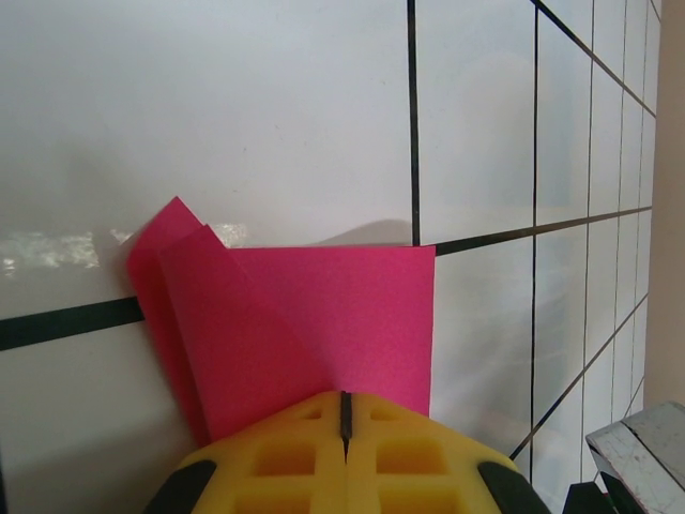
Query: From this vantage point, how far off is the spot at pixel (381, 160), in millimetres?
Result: 109 mm.
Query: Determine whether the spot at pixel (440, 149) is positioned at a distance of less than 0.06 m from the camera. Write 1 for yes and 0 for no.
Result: 0
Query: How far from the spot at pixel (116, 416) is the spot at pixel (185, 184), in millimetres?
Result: 38 mm.
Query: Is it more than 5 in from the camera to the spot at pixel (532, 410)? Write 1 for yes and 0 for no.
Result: 1
